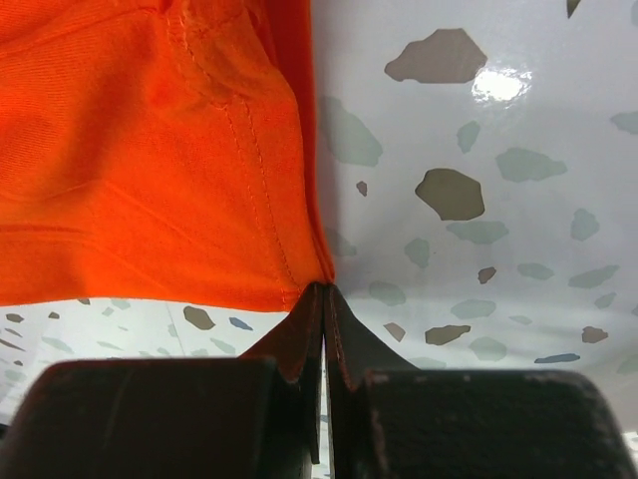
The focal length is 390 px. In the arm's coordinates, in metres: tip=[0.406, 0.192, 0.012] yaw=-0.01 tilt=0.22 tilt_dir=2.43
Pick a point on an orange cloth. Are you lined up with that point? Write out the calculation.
Orange cloth: at (158, 117)
Going straight down, the gripper lands at: (323, 292)
Offset right in the image ≈ -0.044 m
Offset up in the image ≈ 0.069 m
Image right, in the arm's axes = (cos(yaw), sin(yaw)) = (cos(-0.01), sin(-0.01)) = (1.000, -0.010)
Image up, in the arm's axes = (-sin(yaw), cos(yaw)) = (0.010, 1.000)
Move = offset right × image right + offset up × image up = -0.044 × (1.000, -0.010) + 0.069 × (0.010, 1.000) = (-0.043, 0.069) m
Target = tip + move = (0.406, 0.192) + (-0.043, 0.069) = (0.363, 0.261) m
Distance to move = √((-0.043)² + 0.069²) = 0.081 m
Lined up (within 0.02 m)? 0.081 ≥ 0.02, so no
